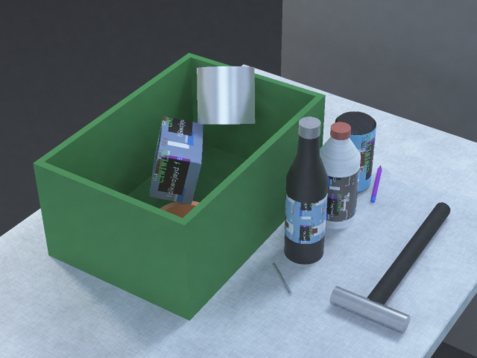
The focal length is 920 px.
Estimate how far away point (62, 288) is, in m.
1.33
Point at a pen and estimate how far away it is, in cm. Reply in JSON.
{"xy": [376, 184], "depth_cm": 151.3}
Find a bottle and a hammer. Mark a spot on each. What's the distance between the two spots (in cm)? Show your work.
Bottle: pixel (306, 198), depth ≈ 129.3 cm
Hammer: pixel (392, 278), depth ≈ 130.4 cm
Gap across the image ≈ 16.8 cm
Depth gap = 130.4 - 129.3 = 1.1 cm
Straight-line distance = √(gap across the image² + depth gap²) = √(16.8² + 1.1²) = 16.8 cm
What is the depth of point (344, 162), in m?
1.36
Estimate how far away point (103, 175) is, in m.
1.43
